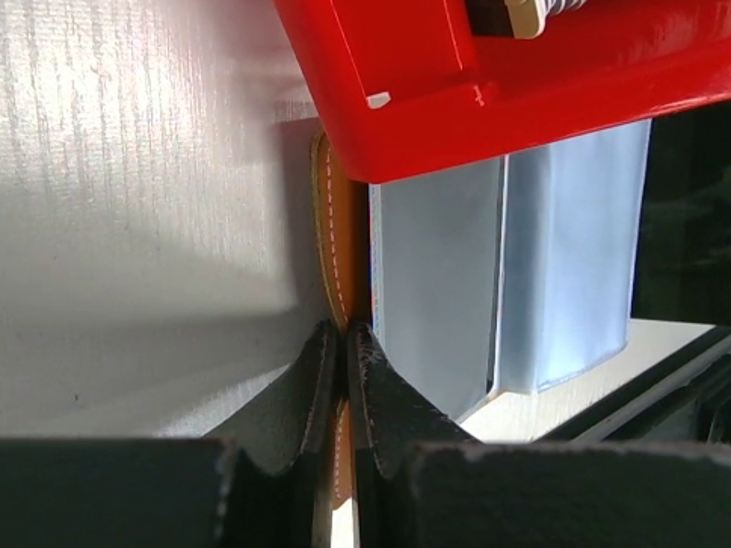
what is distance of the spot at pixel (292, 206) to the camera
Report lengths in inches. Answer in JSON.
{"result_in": 4.9}
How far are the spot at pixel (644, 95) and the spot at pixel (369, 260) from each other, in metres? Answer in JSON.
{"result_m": 0.066}
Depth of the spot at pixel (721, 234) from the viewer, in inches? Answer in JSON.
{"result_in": 8.4}
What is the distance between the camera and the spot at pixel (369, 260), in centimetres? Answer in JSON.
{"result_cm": 13.6}
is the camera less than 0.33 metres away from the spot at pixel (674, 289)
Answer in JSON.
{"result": true}
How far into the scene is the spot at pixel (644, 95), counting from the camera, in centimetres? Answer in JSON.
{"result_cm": 8.9}
